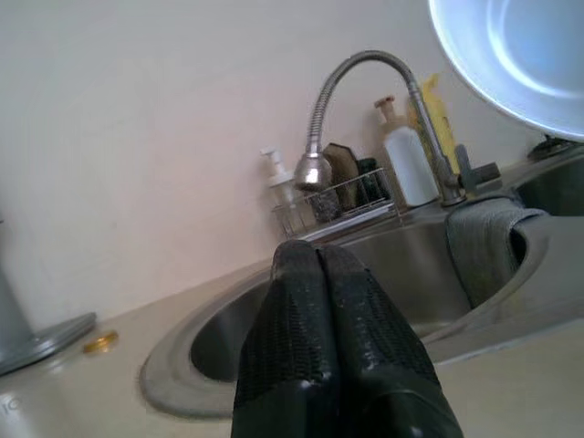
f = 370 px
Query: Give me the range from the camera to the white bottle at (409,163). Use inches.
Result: Approx. 23.2in
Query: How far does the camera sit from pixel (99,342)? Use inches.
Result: Approx. 20.8in
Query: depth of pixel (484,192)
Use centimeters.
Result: Approx. 53.3cm
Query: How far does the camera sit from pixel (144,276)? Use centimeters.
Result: Approx. 70.2cm
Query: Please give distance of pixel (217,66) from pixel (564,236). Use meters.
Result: Approx. 0.580m
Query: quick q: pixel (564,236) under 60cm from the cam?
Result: Yes
